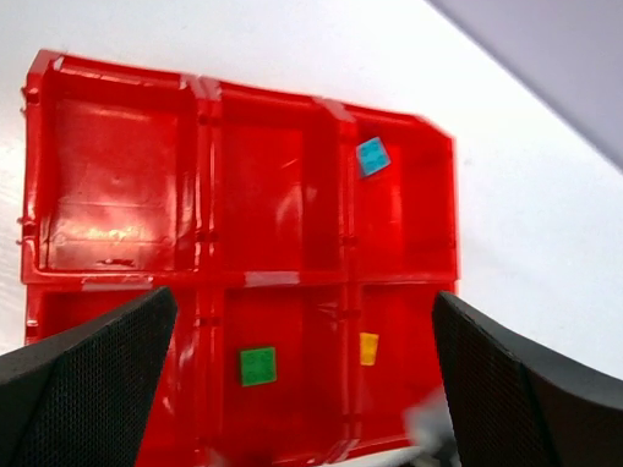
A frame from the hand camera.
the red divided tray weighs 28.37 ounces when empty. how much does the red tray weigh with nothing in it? the empty red tray weighs 28.37 ounces.
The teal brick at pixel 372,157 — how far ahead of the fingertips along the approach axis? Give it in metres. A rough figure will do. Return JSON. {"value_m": 0.30}
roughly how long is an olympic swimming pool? 50 metres
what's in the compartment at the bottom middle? it's a small green block.
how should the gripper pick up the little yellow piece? pinch it gently by its sides
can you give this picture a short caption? sorting bits into a red tray
